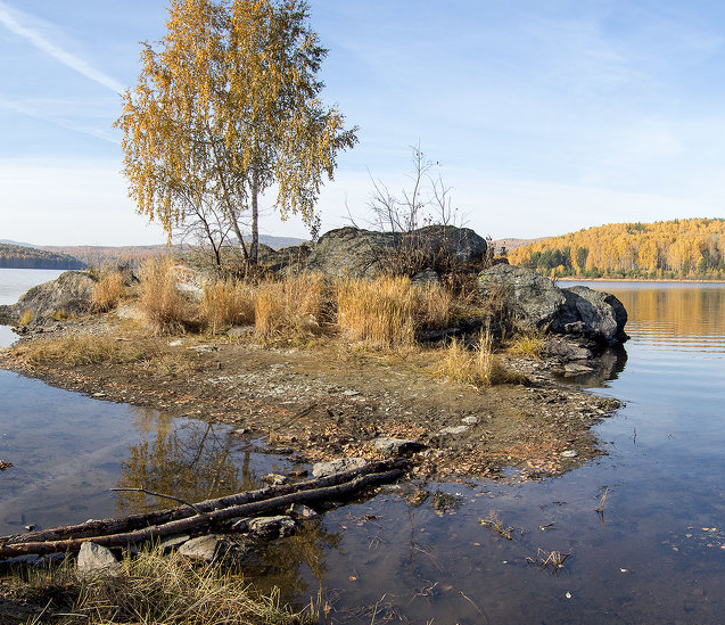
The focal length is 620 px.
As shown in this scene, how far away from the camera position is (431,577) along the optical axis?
152 inches

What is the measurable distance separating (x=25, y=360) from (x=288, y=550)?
9.29m

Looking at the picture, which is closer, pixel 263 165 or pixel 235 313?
pixel 235 313

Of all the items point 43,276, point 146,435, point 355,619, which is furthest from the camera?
point 43,276

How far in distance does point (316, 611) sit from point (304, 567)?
22.7 inches

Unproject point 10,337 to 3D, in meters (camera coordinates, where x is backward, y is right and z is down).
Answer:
(-16.20, -9.03, 0.66)

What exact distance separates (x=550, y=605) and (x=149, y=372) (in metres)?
7.93

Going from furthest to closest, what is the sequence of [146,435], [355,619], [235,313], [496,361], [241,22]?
[241,22] > [235,313] > [496,361] > [146,435] > [355,619]

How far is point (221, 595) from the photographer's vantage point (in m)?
3.27

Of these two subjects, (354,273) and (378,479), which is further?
(354,273)

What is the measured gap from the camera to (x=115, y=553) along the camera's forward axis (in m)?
4.00

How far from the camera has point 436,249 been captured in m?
14.2

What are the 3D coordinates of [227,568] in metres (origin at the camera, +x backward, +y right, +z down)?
(-3.92, -0.86, 1.64)

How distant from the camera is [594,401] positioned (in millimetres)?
8425

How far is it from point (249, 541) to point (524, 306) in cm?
1037

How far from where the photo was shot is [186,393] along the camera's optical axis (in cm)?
875

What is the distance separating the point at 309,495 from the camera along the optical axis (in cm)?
498

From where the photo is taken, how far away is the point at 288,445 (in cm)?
654

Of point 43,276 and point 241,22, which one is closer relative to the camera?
point 241,22

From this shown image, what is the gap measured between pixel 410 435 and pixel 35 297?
54.1 feet

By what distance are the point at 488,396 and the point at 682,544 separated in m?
3.87

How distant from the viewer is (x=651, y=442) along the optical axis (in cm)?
680

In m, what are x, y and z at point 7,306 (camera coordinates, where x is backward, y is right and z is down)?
(-20.45, -11.49, -0.16)
